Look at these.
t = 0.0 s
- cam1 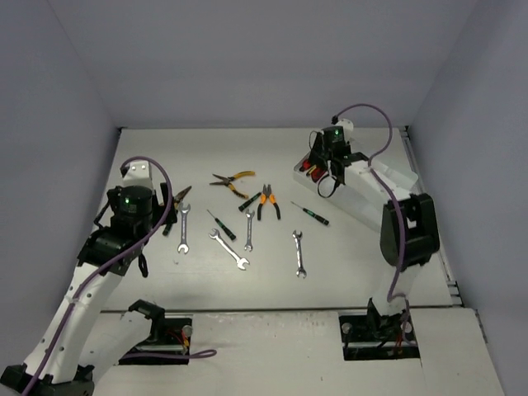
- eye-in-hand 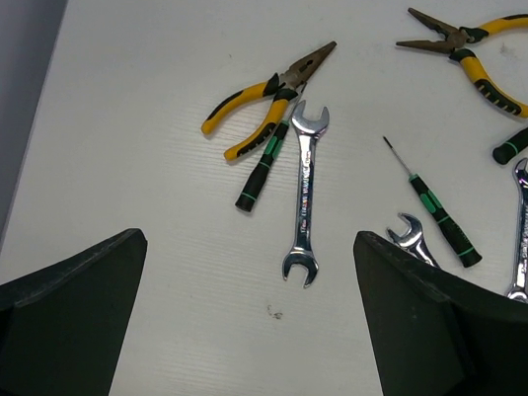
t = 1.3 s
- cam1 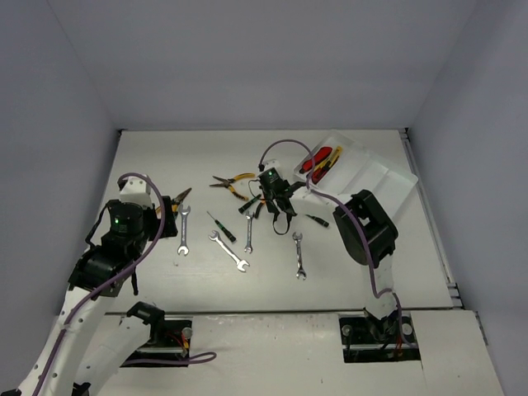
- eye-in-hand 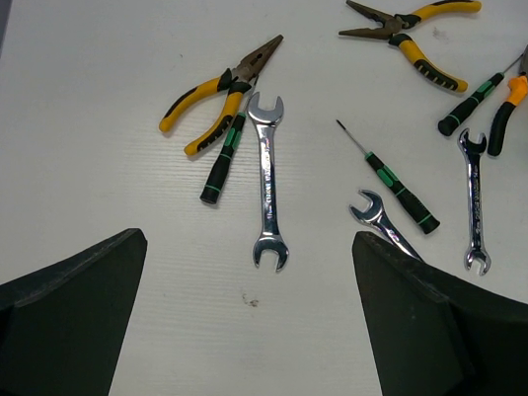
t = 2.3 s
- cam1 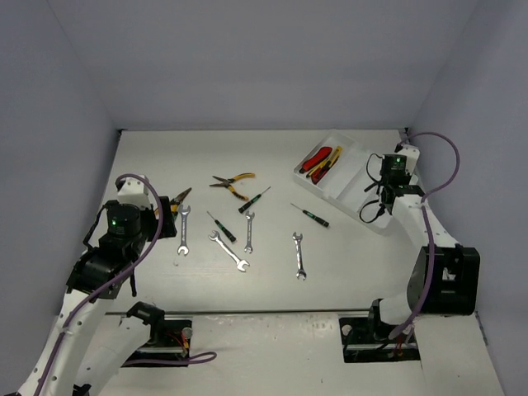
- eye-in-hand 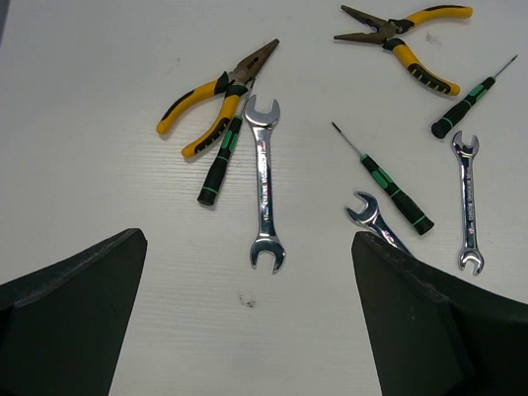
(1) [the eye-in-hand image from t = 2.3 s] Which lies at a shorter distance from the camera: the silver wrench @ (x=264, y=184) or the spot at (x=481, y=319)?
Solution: the spot at (x=481, y=319)
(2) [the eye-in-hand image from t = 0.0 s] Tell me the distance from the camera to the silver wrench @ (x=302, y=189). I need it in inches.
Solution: ~14.8 inches
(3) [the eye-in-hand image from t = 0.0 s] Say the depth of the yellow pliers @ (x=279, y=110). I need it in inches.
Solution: ~14.9 inches
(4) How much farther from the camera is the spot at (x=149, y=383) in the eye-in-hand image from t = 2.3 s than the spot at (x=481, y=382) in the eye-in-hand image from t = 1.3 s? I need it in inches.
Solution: 11.1 inches
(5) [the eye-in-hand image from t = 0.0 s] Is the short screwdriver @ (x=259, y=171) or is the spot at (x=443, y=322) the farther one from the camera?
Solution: the short screwdriver @ (x=259, y=171)
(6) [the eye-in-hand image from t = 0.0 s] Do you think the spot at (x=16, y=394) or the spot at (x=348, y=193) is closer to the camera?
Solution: the spot at (x=16, y=394)
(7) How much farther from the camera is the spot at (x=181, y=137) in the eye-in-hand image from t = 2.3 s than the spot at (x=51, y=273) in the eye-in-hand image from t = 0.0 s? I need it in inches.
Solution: 11.8 inches
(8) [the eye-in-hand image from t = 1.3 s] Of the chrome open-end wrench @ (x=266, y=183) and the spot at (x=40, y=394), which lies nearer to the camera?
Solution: the spot at (x=40, y=394)
